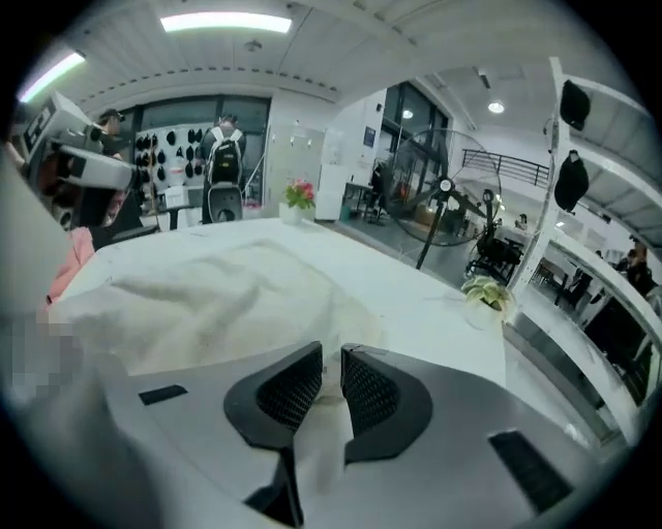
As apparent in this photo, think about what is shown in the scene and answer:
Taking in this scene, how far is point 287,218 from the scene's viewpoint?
490 mm

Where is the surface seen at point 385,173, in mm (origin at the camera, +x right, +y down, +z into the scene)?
(1225, -2155, 3152)

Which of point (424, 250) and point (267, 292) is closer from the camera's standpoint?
point (267, 292)

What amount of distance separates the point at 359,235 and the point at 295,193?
2116 mm

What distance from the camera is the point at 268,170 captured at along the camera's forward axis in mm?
2106

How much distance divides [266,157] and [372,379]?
115.11 inches

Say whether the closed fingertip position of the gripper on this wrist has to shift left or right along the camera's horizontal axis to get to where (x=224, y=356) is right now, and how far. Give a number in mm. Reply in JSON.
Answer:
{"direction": "left", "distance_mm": 90}

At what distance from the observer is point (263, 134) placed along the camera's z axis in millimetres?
2274

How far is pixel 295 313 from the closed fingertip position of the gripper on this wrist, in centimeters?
7.7

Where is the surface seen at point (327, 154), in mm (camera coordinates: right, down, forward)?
(-79, -2058, 2484)

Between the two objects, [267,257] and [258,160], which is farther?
[258,160]

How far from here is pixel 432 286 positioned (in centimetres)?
28.3

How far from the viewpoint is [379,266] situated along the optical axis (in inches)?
13.05

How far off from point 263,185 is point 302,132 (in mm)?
1207

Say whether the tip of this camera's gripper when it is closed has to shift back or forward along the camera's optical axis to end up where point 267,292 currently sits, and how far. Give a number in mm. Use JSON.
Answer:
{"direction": "forward", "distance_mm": 89}

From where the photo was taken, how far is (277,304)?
0.603ft

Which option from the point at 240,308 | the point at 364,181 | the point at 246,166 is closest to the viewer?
the point at 240,308

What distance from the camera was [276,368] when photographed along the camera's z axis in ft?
0.228

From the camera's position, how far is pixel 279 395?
65 mm

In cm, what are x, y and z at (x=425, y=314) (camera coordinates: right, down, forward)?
(13.9, 7.1, 20.6)

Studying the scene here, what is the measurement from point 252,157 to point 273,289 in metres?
3.340

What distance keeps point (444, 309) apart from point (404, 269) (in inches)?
5.33

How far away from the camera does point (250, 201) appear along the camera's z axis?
2.709 m

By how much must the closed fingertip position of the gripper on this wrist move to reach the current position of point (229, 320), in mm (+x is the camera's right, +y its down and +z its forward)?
(-104, 5, 39)

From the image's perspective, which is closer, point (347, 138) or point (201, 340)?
point (201, 340)

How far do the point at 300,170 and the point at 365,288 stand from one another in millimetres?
2694

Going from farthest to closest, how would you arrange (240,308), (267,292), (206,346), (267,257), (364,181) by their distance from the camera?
(364,181) > (267,257) > (267,292) > (240,308) > (206,346)
